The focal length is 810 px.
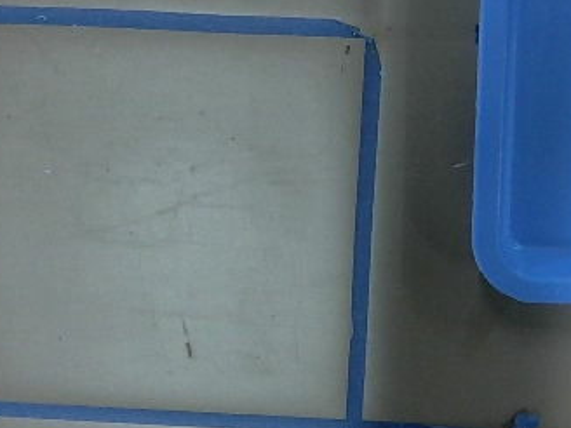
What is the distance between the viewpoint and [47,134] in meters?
0.480

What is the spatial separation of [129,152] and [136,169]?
0.011 meters

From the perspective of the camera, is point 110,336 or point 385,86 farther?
point 110,336

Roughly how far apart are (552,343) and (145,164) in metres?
0.264

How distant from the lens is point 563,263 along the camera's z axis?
0.450 m

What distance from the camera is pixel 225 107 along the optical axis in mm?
466

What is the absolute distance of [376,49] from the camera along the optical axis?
0.451 meters

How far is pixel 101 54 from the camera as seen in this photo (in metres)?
0.467

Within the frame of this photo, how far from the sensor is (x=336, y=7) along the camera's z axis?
0.448m

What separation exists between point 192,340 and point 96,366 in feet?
0.204

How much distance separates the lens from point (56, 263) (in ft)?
1.628

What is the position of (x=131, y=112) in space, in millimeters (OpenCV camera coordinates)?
(-89, -59, 472)

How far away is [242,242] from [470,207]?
0.136 metres

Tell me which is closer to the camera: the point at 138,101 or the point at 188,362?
the point at 138,101

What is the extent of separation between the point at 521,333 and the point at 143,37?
11.04 inches

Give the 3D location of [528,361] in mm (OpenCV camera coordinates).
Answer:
(146, 89, 479)

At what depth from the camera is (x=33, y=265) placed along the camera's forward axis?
1.634 ft

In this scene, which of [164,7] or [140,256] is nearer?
[164,7]

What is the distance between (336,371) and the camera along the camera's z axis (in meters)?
0.493

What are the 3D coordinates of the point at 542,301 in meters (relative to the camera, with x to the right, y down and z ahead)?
(0.141, 0.048, 0.438)

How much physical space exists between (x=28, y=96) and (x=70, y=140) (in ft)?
0.112
